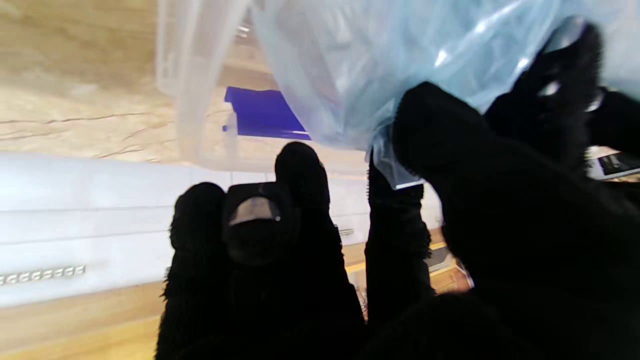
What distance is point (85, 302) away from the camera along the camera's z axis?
0.238 meters

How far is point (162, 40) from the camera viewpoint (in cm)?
13.2

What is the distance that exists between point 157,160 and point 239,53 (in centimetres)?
18.1

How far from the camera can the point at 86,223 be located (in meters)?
0.250

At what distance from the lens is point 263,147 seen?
0.941 ft

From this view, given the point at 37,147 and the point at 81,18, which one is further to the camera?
the point at 37,147

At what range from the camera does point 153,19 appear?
120 mm

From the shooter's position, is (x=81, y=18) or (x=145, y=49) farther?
(x=145, y=49)

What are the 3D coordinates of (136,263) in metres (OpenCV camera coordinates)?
(-0.181, 0.083, 0.268)

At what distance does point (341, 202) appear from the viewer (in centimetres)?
47.6

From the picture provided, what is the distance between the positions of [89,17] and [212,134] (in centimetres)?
12.8

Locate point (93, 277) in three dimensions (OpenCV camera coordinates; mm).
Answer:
(-206, 89, 245)

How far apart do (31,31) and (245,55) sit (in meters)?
0.092

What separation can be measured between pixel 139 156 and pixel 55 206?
8.0 cm

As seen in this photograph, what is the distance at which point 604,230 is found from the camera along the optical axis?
0.047 metres

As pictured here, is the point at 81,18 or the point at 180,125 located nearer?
the point at 81,18

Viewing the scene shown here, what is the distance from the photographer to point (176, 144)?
0.245 meters

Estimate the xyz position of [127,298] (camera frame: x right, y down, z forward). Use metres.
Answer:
(-0.182, 0.113, 0.256)

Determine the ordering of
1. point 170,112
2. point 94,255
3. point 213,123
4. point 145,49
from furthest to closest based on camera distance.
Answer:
point 94,255 > point 213,123 > point 170,112 > point 145,49

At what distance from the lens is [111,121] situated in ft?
0.636

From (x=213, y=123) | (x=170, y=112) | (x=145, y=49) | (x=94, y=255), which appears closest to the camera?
(x=145, y=49)

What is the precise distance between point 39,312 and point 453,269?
2.190 ft
